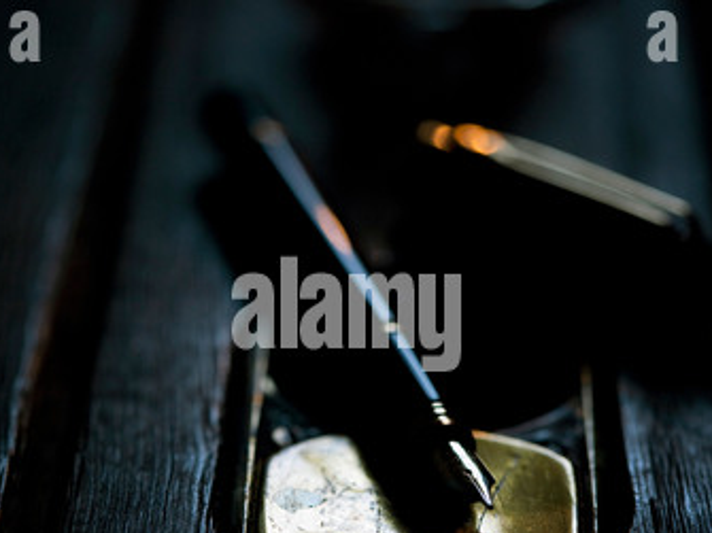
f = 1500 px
[INFO] the spot at pixel (x=275, y=436) range from camera (inches): 11.7
[INFO] the pen nib seen at (x=475, y=472) to the fountain pen seen at (x=353, y=268) straight line (inches): 2.4
[INFO] sensor-to-spot at pixel (x=128, y=487) distance (inches): 11.2
[INFO] the spot at pixel (x=128, y=487) → the spot at pixel (x=472, y=400) length (inches): 2.8
